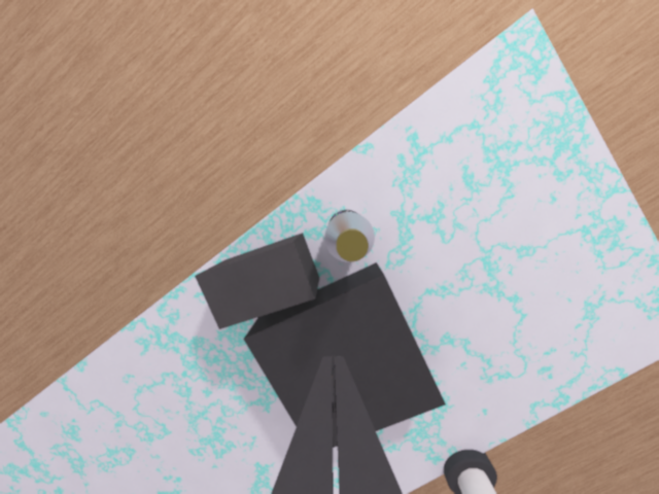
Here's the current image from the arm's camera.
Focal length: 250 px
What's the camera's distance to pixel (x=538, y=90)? 13.8 in.
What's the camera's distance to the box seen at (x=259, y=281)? 12.6 in.
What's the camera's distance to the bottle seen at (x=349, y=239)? 8.9 in.
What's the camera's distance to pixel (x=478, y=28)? 40.1 in.
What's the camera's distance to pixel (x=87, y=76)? 43.3 in.
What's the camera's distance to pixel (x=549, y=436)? 53.5 in.
